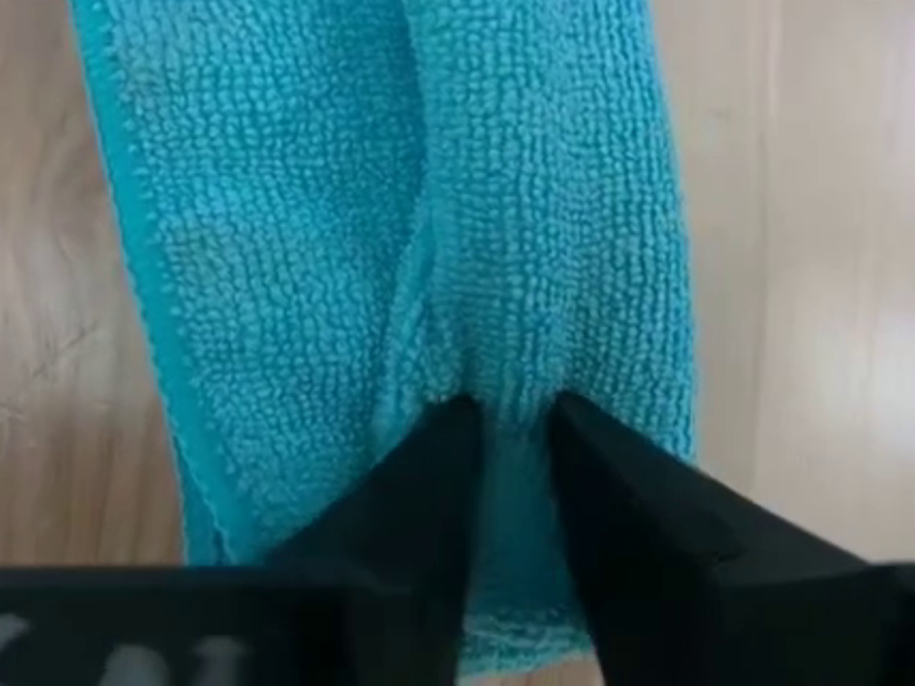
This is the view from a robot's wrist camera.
Input: In your own frame, how far and which ways do you need to move to touch the blue towel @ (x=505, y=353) (millimeters)?
Output: 1mm to the left / 16mm up / 7mm back
Input: Figure out the distance from the fingertips to the cloth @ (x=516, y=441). In millimeters, please.
Output: 12mm
